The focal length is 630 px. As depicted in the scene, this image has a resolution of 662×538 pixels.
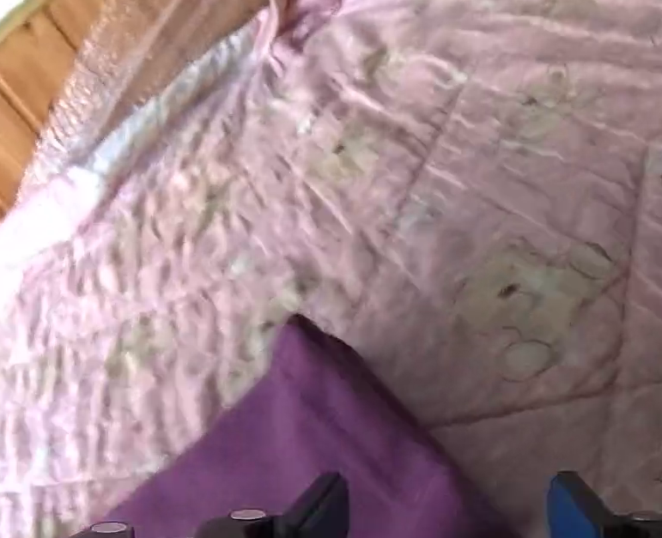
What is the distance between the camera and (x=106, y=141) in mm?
618

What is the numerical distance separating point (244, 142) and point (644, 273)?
0.360 meters

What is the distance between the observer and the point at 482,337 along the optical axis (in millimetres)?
215

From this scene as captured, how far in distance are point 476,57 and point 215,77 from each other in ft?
1.148

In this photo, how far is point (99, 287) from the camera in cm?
47.0

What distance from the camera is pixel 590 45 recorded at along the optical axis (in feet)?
1.035

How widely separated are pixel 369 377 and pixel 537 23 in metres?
0.272

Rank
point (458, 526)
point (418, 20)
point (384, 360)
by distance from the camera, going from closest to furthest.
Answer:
point (458, 526) → point (384, 360) → point (418, 20)

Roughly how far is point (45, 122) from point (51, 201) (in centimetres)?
10.6

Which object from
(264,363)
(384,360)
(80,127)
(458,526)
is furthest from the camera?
(80,127)

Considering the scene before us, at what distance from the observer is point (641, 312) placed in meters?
0.183

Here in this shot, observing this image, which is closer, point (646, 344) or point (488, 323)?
point (646, 344)

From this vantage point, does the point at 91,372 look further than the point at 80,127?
No

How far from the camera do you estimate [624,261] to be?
0.201 metres

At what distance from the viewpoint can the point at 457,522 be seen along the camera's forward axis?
159mm

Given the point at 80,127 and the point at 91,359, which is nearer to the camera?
the point at 91,359

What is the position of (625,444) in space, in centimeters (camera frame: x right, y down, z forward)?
(7.9, 4.7, 15.6)

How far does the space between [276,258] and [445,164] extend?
0.098 m

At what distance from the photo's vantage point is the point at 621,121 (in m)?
0.255

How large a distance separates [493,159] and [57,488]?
28.3cm

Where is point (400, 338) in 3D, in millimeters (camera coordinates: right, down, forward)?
(26, 26, 239)

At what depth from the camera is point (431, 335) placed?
23.0 cm

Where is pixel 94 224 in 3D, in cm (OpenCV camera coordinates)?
(-22.9, -4.6, 59.1)
